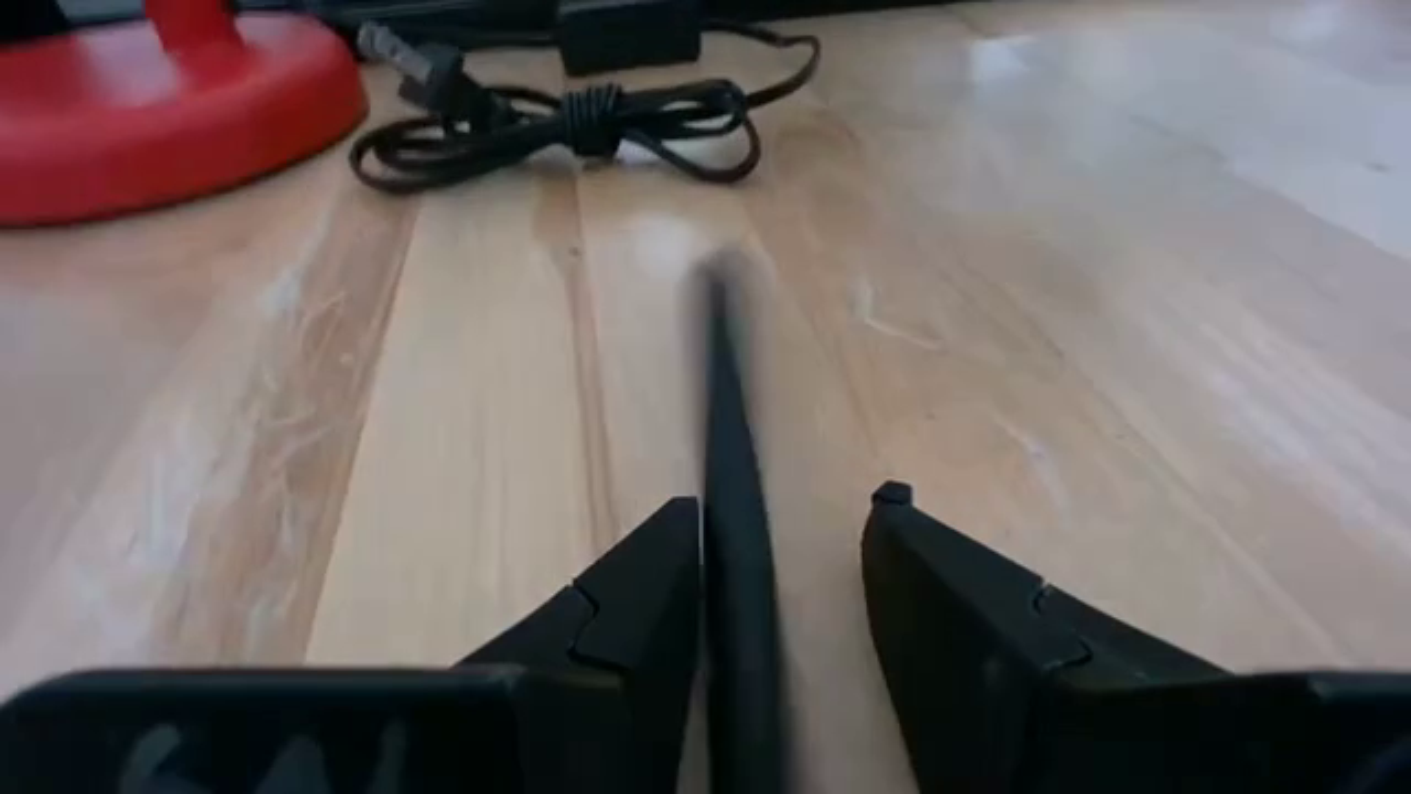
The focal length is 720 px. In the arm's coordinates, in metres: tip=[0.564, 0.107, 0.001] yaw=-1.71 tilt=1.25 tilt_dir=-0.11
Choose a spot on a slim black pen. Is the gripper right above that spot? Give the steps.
Slim black pen: at (724, 462)
Where the gripper would land: (778, 537)
Offset right in the picture ≈ -0.008 m
Offset up in the picture ≈ 0.016 m
Picture right, in the arm's axes = (cos(yaw), sin(yaw)) = (cos(-1.71), sin(-1.71)) = (-0.139, -0.990)
Picture up, in the arm's axes = (-sin(yaw), cos(yaw)) = (0.990, -0.139)
Move = offset right × picture right + offset up × picture up = -0.008 × (-0.139, -0.990) + 0.016 × (0.990, -0.139) = (0.017, 0.006) m
New position = tip + move = (0.564, 0.107) + (0.017, 0.006) = (0.581, 0.113) m
Distance to move = √(0.017² + 0.006²) = 0.018 m
Lined up (within 0.02 m)? 0.018 < 0.02, so yes
